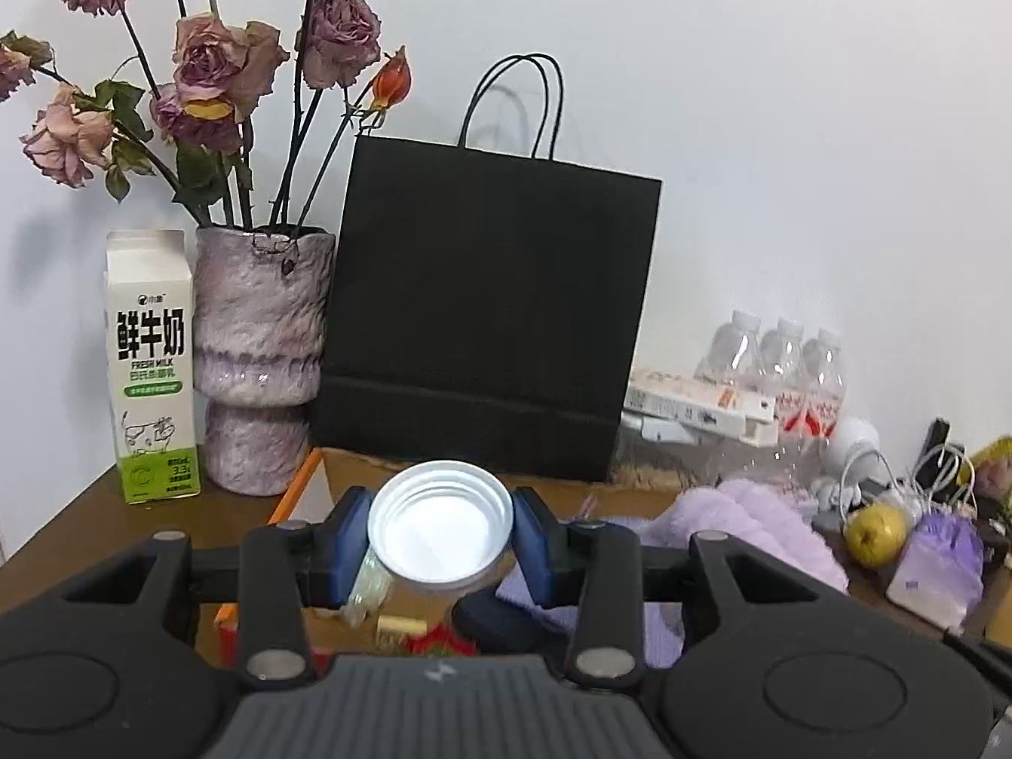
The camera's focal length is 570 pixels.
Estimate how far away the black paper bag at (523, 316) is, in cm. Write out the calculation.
Real span ≈ 24.9 cm
Edge pixels: (332, 287), (636, 334)
Span in the image = sqrt((636 - 332)^2 + (334 - 287)^2) = 308 px
Depth = focal length * real span / span in the image = 570 * 24.9 / 308 = 46.1 cm
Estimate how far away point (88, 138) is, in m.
0.318
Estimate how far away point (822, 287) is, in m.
0.539
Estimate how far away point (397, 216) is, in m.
0.436
